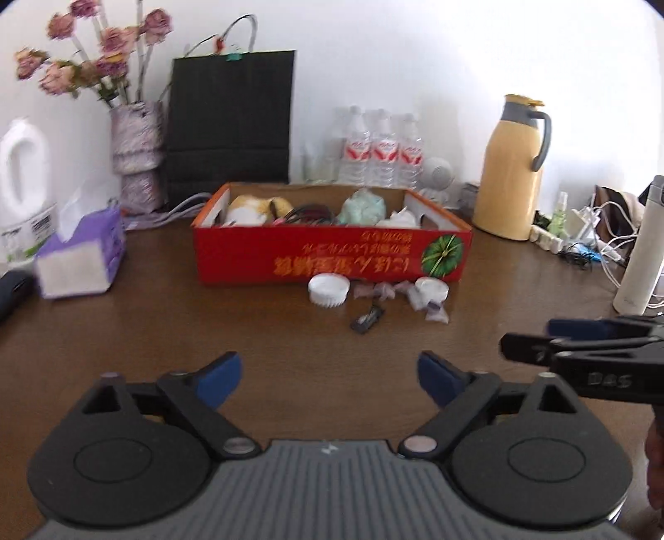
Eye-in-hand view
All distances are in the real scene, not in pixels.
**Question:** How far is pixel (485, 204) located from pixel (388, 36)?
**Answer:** About 45.0 cm.

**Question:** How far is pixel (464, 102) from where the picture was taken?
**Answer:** Roughly 64.2 cm.

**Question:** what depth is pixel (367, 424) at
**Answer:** About 19.1 cm from the camera.

